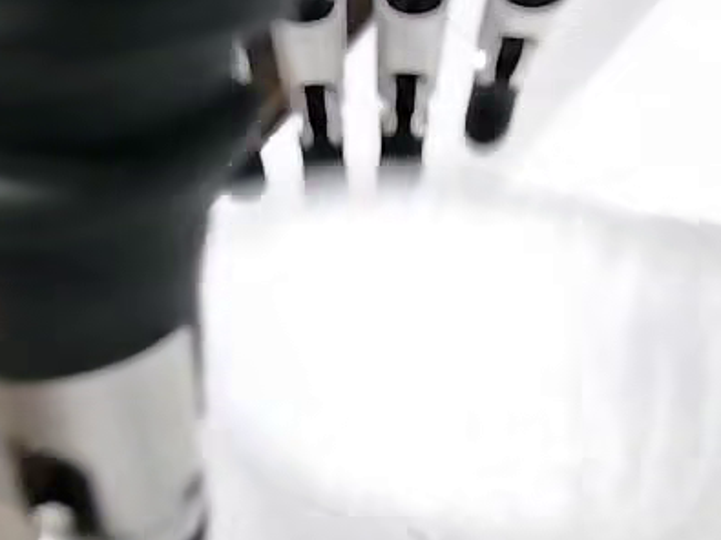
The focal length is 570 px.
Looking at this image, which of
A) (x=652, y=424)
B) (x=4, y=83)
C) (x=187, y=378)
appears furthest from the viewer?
(x=652, y=424)

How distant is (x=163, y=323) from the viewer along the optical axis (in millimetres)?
64

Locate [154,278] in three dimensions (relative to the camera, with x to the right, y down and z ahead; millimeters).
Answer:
(-22, 1, 61)

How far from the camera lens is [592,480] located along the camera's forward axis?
14.1 cm

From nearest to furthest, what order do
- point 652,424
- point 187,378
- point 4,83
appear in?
point 4,83 → point 187,378 → point 652,424

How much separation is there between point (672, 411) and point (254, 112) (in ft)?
0.396

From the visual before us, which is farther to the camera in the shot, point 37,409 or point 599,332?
point 599,332

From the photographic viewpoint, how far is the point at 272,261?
0.145m

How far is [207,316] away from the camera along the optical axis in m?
0.149

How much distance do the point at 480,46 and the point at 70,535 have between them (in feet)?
0.427

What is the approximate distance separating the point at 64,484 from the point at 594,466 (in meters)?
0.118

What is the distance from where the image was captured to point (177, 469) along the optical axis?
0.252ft

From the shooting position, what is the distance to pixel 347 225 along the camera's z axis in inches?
5.61

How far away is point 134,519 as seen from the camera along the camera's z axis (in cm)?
7.7

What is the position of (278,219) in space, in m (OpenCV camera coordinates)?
(-0.021, -0.013, 0.144)

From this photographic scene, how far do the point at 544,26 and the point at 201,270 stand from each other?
105mm

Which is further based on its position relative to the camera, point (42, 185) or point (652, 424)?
point (652, 424)

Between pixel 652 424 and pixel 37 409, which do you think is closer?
pixel 37 409

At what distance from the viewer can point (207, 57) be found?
57mm

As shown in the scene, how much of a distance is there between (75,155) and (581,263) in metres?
0.117

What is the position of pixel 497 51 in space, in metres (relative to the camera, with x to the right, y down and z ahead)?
(0.031, -0.050, 0.138)

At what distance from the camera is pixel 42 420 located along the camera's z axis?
0.064 m
